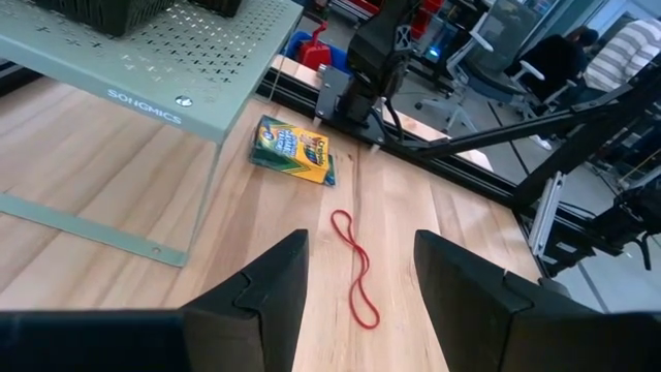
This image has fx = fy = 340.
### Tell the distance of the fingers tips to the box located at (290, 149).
roughly 13.3 inches

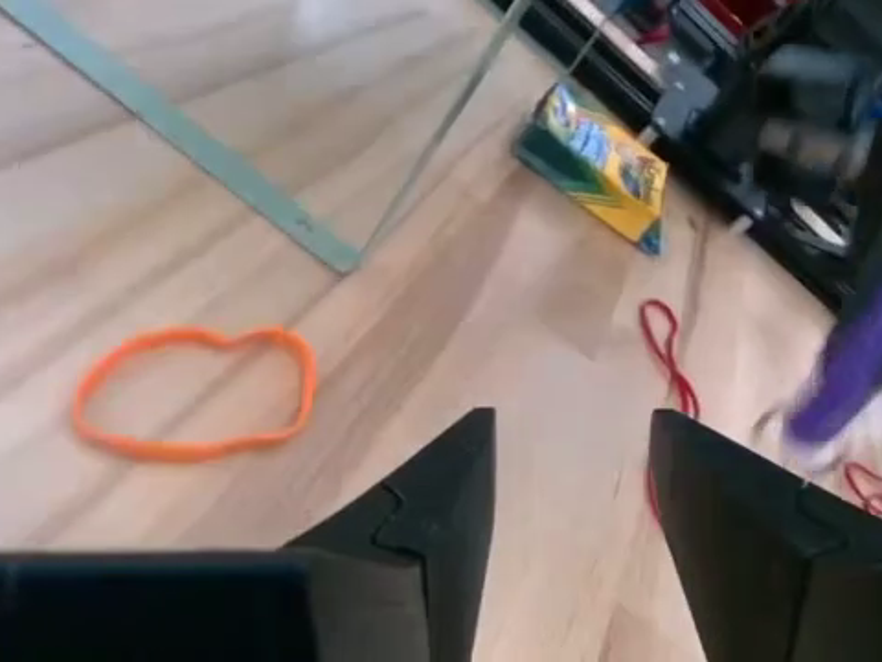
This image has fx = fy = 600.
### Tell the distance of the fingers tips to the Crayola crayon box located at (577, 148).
roughly 11.5 inches

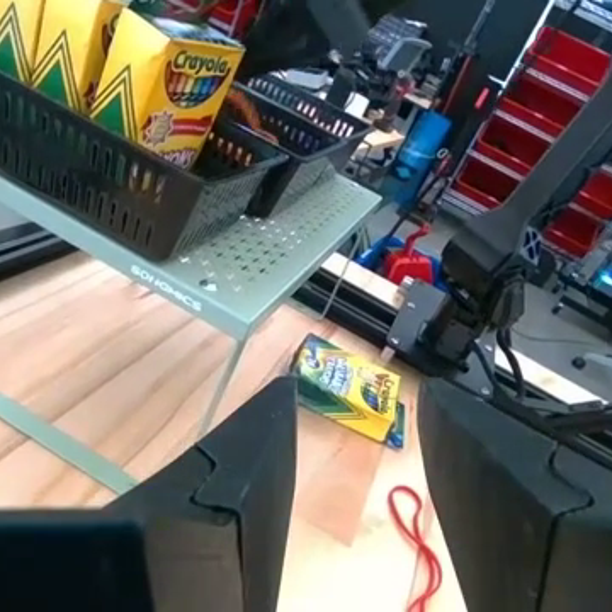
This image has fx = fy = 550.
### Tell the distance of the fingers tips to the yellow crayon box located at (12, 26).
roughly 10.5 inches

